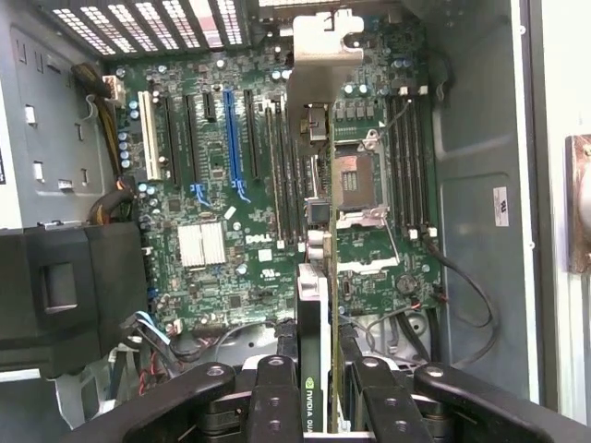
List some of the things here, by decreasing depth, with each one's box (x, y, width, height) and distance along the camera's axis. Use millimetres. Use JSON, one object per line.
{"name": "black cable", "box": [388, 317, 12, 30], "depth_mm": 405}
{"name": "black cable", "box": [426, 308, 15, 55], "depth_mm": 402}
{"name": "black cable", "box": [396, 313, 34, 49], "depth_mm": 400}
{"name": "black cable", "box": [169, 336, 40, 28], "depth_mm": 379}
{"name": "green motherboard", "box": [112, 18, 328, 311], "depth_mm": 372}
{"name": "silver heatsink", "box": [178, 222, 48, 45], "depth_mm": 367}
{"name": "black cable", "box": [427, 48, 29, 54], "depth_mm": 351}
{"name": "black cable", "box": [107, 352, 20, 48], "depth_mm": 326}
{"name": "black cable", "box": [121, 337, 20, 14], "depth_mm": 317}
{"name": "black cable", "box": [89, 188, 45, 36], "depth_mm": 303}
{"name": "metal computer case", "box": [0, 0, 540, 400], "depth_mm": 294}
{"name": "black cable", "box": [70, 63, 51, 112], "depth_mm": 294}
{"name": "black cable", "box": [423, 238, 77, 130], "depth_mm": 293}

